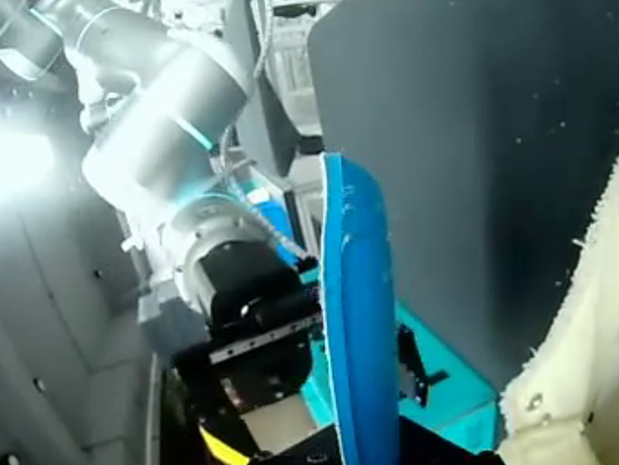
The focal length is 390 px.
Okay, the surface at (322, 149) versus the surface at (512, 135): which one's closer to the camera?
the surface at (512, 135)
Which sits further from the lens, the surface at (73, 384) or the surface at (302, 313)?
the surface at (73, 384)
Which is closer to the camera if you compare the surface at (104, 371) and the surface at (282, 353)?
the surface at (282, 353)
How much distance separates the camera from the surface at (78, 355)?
3.42 metres
